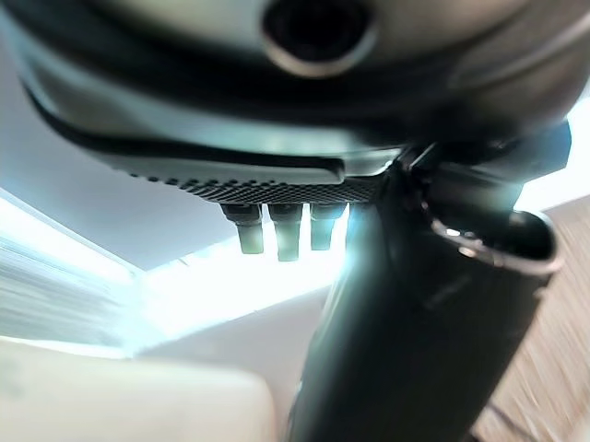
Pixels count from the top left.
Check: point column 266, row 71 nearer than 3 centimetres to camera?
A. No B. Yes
A
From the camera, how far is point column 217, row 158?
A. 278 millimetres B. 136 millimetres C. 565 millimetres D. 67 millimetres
D
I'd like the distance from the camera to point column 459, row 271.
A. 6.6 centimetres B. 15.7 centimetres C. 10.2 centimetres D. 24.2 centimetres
A
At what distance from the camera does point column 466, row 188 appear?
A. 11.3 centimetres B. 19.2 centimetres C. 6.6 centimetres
C
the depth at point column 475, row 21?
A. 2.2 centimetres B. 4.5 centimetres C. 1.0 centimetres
B
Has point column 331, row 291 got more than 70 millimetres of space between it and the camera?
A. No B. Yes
B
